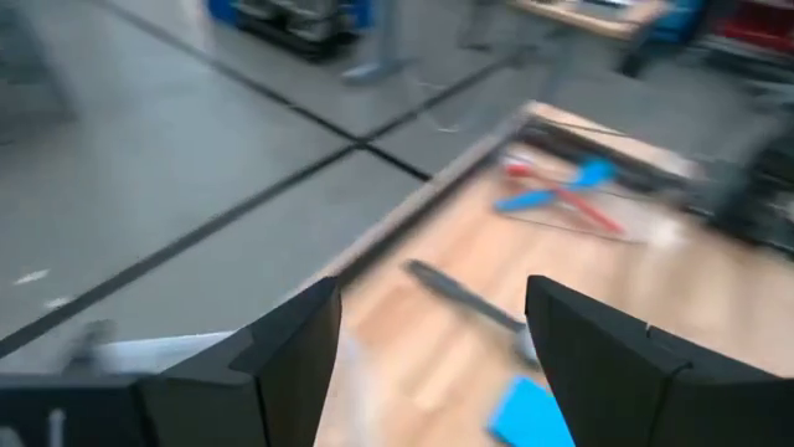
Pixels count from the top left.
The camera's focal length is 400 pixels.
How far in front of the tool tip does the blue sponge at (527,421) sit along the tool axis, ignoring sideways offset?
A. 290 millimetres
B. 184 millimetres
B.
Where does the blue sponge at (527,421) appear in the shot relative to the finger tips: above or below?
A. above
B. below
B.
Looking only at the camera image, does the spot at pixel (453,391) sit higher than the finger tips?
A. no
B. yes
A.
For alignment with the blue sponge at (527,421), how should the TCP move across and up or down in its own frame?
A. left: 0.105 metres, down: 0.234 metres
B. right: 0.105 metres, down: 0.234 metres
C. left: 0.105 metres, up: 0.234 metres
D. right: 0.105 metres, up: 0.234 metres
B.
